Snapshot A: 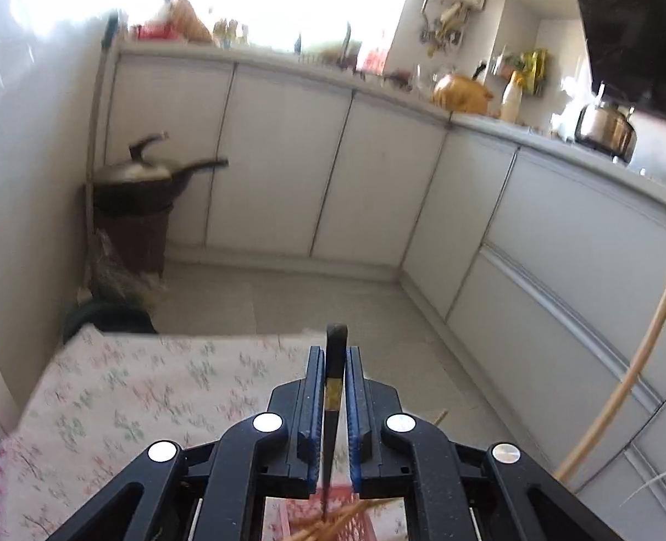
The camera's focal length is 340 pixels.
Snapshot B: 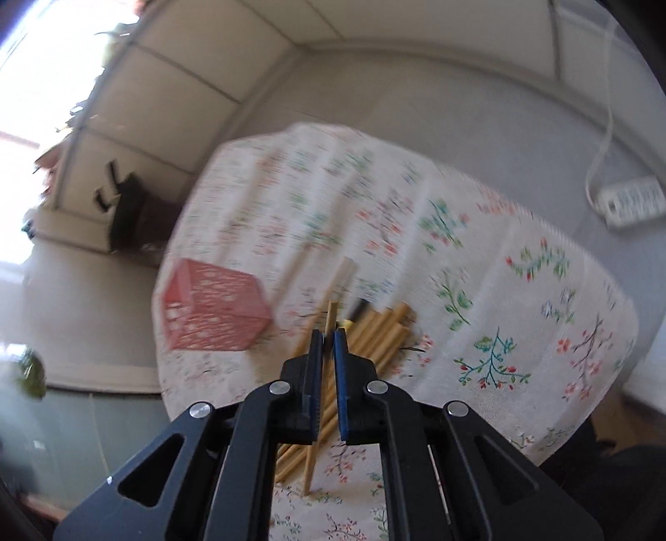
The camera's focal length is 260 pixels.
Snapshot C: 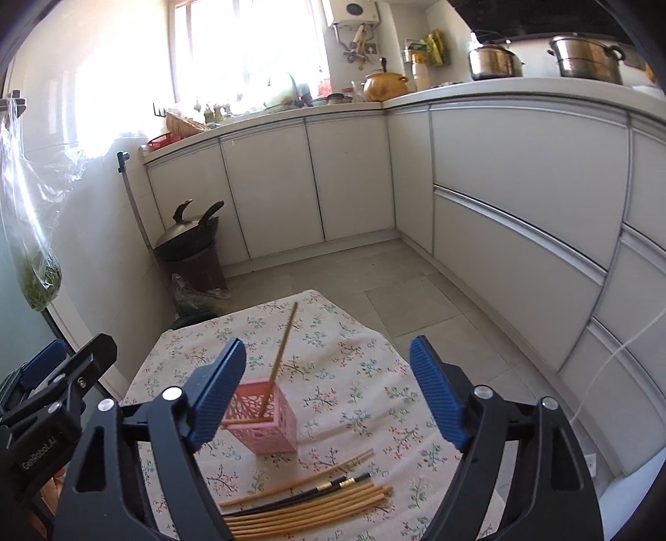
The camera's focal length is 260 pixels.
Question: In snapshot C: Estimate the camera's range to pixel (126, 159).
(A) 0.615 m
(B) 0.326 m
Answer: A

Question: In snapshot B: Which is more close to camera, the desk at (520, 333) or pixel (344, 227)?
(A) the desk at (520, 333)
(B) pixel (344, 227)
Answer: A

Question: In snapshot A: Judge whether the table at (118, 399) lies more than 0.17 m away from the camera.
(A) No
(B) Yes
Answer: B

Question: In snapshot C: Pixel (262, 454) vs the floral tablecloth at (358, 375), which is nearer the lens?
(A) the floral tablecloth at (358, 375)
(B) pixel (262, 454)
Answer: B

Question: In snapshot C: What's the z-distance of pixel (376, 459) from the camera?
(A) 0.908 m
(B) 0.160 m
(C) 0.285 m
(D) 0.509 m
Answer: C

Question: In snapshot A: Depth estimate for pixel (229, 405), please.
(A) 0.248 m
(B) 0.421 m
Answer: B

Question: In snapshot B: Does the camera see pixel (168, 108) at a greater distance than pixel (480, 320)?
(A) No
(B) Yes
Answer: B

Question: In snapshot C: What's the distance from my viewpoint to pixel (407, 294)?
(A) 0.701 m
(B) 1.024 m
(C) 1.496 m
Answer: B

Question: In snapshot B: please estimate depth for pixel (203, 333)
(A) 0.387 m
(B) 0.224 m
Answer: B

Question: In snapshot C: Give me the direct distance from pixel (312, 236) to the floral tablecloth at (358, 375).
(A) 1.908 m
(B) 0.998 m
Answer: B

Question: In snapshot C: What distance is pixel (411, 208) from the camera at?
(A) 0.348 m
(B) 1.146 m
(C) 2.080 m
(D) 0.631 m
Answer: B

